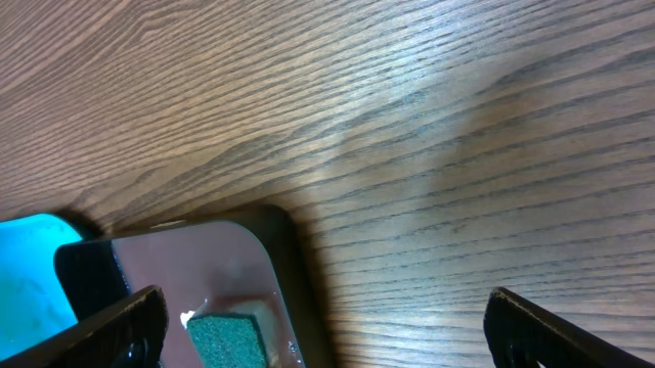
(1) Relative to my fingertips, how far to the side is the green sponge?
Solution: Close to 6.2 cm to the left.
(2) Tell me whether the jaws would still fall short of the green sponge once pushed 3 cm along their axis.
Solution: Yep.
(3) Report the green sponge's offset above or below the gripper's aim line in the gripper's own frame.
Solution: The green sponge is 10.3 cm down.
